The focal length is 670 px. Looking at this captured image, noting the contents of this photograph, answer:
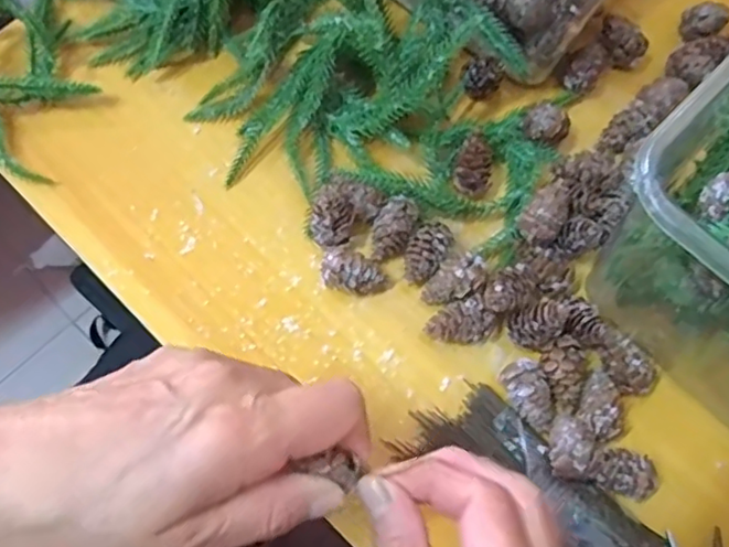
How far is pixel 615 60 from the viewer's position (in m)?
0.417

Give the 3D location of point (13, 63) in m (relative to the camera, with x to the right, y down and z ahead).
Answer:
(-0.221, -0.132, 0.421)

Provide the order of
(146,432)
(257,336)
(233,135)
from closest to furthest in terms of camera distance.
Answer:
(146,432) < (257,336) < (233,135)

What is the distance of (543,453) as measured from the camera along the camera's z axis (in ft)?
1.091

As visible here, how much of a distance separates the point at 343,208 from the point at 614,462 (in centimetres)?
18.7

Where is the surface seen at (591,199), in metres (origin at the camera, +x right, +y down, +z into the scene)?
(0.124, -0.041, 0.369)

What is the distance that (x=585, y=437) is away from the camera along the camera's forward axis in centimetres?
32.4

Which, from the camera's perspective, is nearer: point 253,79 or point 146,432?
point 146,432

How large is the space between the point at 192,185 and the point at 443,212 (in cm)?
14.6

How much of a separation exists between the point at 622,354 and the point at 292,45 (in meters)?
0.265

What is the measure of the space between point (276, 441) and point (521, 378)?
0.545ft

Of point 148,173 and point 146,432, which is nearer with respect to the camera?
point 146,432

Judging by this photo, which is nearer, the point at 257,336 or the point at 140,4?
the point at 257,336

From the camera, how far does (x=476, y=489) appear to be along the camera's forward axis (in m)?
0.228

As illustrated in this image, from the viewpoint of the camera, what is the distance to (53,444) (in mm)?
204

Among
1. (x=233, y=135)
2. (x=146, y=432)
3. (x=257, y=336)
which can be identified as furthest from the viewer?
(x=233, y=135)

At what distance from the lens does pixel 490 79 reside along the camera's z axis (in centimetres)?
39.5

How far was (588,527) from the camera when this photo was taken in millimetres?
320

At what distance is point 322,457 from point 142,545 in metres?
0.064

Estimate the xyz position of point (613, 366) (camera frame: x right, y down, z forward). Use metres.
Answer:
(0.128, 0.048, 0.347)

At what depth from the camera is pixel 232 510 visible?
21.3cm

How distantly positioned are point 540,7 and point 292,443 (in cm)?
27.3

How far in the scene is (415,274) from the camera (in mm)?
366
